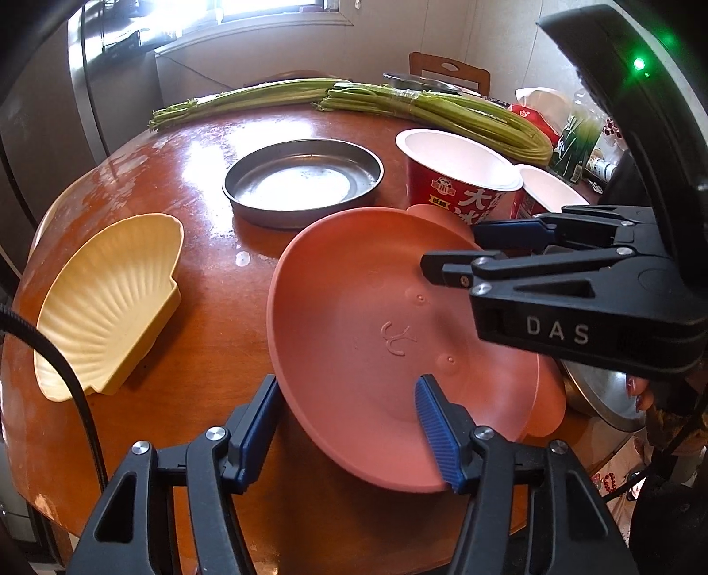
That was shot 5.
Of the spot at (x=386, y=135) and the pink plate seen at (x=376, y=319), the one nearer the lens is the pink plate seen at (x=376, y=319).
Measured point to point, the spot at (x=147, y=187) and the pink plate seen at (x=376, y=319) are 31.0 centimeters apart.
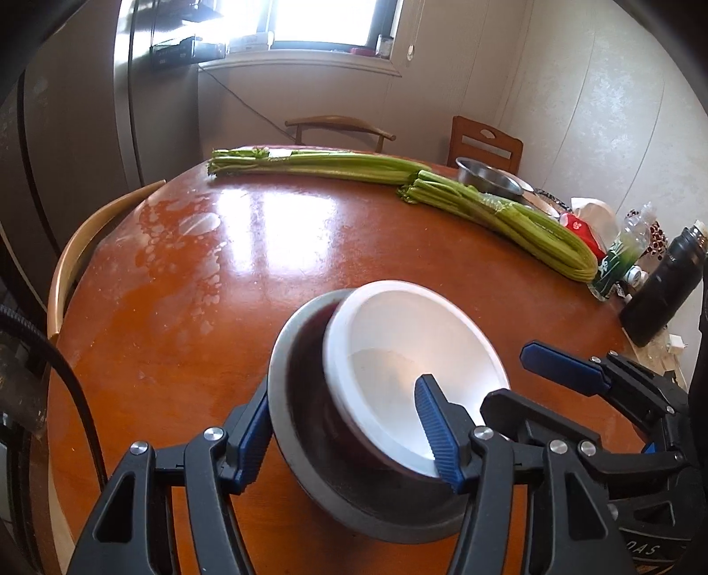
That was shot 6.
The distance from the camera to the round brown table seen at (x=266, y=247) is 29.7 centimeters.
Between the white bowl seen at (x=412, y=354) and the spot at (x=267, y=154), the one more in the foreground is the white bowl seen at (x=412, y=354).
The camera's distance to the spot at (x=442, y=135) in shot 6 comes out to 114.3 centimeters.
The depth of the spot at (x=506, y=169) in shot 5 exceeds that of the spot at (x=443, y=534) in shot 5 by 9.6 centimeters.
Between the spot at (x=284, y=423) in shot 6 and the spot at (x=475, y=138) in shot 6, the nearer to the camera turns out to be the spot at (x=284, y=423) in shot 6.
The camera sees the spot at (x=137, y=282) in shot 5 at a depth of 14.7 centimeters.
